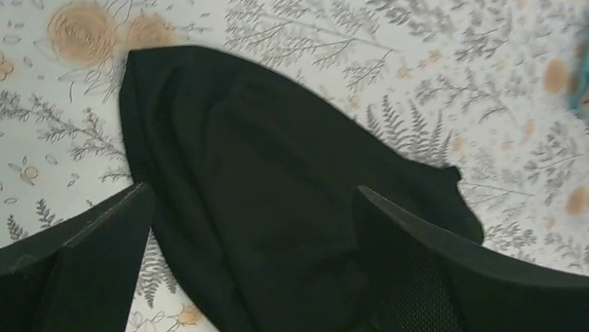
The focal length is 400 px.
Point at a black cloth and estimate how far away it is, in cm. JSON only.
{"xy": [252, 163], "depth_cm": 29.7}
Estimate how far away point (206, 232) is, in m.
0.28
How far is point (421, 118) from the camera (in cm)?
38.0
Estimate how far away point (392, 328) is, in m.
0.11
